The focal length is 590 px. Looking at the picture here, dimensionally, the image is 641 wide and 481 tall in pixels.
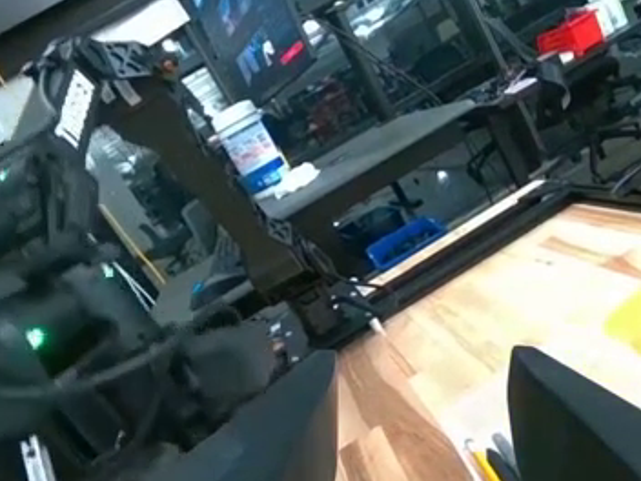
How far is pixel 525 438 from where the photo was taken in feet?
0.289

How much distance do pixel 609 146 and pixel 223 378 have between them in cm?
372.9

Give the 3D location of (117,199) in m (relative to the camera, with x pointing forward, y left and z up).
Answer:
(3.657, 1.212, 0.242)

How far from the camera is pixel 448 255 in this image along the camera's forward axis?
0.796m

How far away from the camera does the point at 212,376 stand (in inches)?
15.21

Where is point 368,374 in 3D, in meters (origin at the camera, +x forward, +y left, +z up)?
(0.629, -0.053, -0.144)

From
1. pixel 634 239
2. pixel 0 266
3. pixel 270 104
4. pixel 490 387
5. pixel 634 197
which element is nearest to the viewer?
pixel 0 266

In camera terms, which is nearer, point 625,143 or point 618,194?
point 618,194

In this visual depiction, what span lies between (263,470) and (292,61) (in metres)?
1.139

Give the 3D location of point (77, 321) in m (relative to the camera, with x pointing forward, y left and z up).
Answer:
(0.346, 0.138, -0.047)

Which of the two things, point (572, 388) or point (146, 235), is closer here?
point (572, 388)

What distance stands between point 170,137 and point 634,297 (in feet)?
1.458

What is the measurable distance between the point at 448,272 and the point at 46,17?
3.360 metres

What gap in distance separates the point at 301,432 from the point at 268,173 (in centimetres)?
133.1

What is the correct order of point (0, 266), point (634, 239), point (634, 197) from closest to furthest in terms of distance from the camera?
point (0, 266)
point (634, 239)
point (634, 197)

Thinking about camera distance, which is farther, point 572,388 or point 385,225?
point 385,225

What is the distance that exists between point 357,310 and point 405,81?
3.104 m

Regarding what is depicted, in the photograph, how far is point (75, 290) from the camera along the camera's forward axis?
356 millimetres

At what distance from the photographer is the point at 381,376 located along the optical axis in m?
0.609

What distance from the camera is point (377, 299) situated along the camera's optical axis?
0.781 m

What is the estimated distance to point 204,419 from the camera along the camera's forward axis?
1.257 feet

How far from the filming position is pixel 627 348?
1.318 ft

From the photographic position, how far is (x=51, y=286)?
0.347 metres
